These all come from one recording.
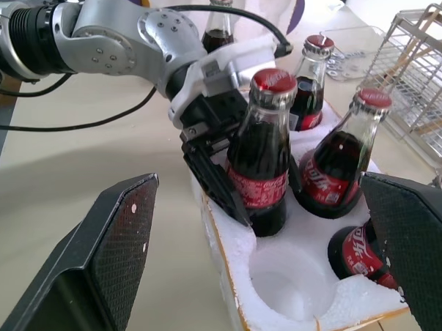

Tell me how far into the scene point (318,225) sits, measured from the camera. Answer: 27.2 cm
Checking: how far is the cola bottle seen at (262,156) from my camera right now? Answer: 21.0 cm
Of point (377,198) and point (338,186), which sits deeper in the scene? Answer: point (338,186)
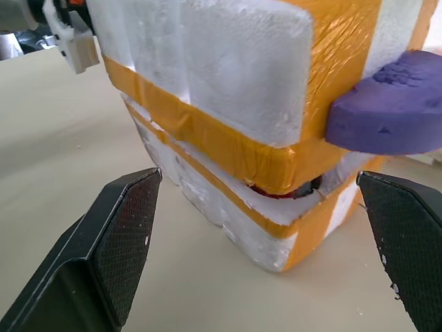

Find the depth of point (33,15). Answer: 28.7 cm
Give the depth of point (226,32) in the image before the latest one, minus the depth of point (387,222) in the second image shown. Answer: 30.4 cm
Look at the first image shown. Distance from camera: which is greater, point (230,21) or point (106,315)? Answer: point (230,21)
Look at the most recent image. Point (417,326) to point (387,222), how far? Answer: 2.7 cm
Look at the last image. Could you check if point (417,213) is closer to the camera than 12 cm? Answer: yes
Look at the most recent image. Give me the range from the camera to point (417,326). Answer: 6.9 cm
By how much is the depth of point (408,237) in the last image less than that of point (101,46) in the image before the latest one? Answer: 16.0 cm
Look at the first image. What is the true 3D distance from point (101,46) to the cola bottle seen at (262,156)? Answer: 15.9 cm
